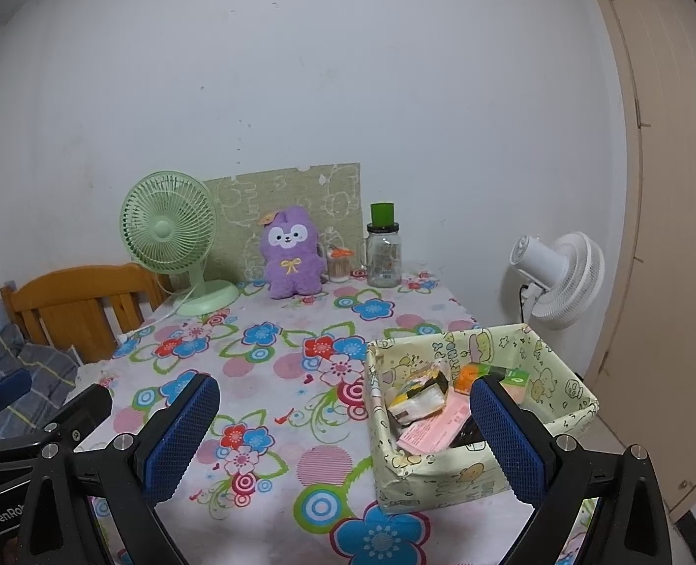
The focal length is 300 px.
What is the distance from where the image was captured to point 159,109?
1.985 feet

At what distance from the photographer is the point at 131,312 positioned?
763 millimetres

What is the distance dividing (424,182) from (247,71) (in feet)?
1.822

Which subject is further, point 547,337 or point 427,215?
point 547,337

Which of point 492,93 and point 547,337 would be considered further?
point 547,337

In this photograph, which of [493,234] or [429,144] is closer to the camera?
[429,144]

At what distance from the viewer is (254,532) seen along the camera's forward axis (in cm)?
19.7

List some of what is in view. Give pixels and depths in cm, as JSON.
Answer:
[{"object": "pale yellow patterned box", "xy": [442, 480], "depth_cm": 17.4}]

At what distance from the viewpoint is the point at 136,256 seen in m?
0.532

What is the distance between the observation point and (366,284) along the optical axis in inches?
28.61

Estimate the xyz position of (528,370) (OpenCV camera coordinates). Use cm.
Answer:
(20.9, 10.0, 29.5)

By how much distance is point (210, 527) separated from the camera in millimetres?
195

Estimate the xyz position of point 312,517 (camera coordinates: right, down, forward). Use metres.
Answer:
(-0.032, 0.216, 0.217)

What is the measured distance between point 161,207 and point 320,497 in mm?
557

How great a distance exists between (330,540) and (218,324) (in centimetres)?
48.7

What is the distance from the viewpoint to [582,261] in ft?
2.015

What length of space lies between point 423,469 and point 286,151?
0.731 meters

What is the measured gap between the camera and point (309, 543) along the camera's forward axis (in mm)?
190
